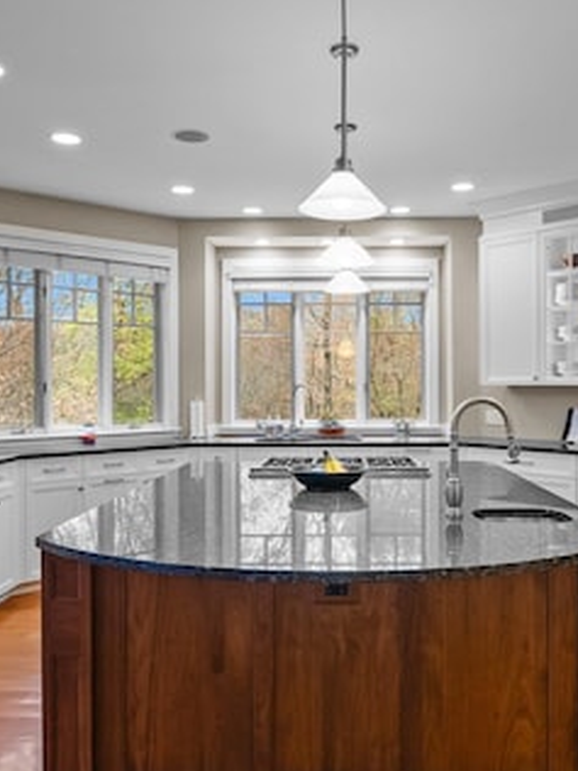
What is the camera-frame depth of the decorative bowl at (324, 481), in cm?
280.3
